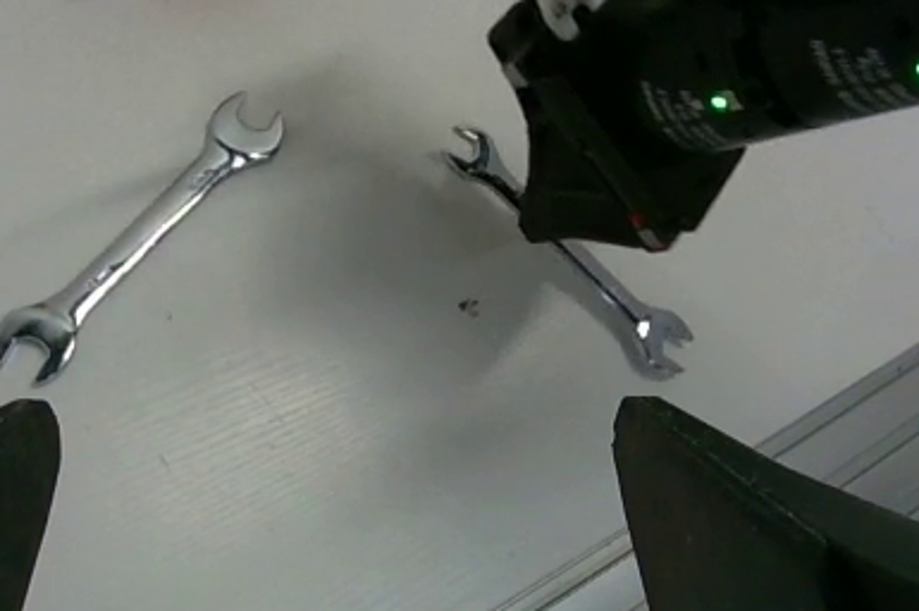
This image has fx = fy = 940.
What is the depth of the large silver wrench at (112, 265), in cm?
39.4
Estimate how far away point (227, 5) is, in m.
0.421
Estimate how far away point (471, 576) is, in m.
0.374
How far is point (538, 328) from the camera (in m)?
0.417
